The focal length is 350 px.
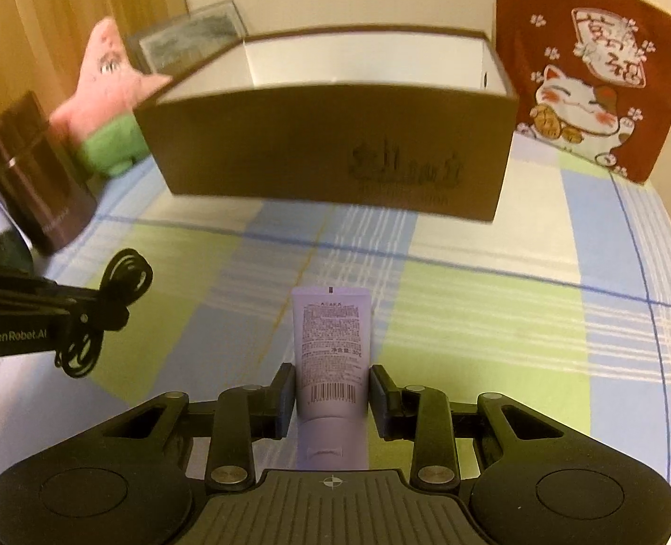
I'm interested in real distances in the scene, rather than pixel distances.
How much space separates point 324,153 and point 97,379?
26.3cm

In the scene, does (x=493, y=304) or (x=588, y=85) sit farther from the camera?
(x=588, y=85)

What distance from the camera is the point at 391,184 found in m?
0.285

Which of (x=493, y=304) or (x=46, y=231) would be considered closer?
(x=493, y=304)

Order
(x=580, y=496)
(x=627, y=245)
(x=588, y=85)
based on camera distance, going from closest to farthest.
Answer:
(x=580, y=496), (x=627, y=245), (x=588, y=85)

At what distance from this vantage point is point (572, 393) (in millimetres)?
181

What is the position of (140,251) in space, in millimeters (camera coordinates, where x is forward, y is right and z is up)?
(318, -197, 23)

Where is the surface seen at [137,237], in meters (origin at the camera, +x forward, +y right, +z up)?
(0.334, -0.211, 0.039)

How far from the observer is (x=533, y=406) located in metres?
0.182

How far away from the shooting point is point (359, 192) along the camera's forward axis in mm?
303

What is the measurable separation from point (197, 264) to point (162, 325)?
64 mm

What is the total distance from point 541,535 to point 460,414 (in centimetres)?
5.0

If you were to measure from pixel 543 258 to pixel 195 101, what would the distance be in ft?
1.051

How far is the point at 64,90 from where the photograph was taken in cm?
36.0

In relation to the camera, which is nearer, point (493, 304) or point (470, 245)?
point (493, 304)

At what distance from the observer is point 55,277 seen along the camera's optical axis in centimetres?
31.4

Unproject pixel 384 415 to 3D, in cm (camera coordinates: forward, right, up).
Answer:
(9.7, 1.4, -4.2)

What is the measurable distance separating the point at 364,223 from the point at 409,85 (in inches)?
4.98

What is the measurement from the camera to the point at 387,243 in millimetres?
284

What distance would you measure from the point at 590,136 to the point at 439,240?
0.259 meters

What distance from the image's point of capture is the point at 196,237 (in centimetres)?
31.9

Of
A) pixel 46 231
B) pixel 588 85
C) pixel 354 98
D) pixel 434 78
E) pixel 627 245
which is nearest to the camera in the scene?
pixel 354 98

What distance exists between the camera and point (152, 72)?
0.485 m
